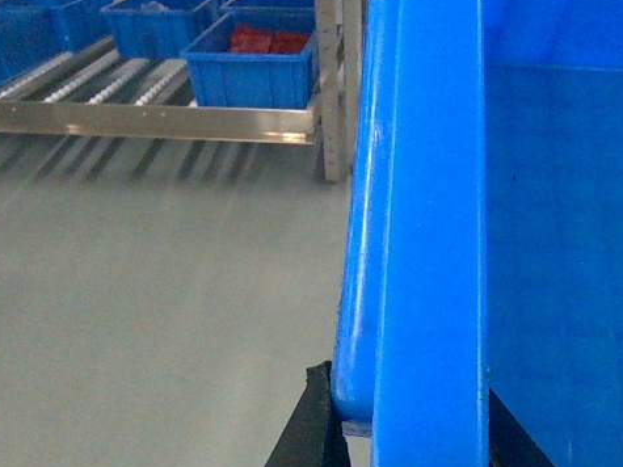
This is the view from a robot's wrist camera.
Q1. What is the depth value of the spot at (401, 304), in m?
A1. about 0.074 metres

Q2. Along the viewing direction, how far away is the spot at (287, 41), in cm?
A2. about 173.6 centimetres

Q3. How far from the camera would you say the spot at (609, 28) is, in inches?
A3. about 10.0 inches

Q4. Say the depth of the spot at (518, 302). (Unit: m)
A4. about 0.233 metres

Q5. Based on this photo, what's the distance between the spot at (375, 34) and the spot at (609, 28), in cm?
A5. about 21.1 centimetres

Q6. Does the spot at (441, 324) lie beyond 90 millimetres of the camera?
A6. no

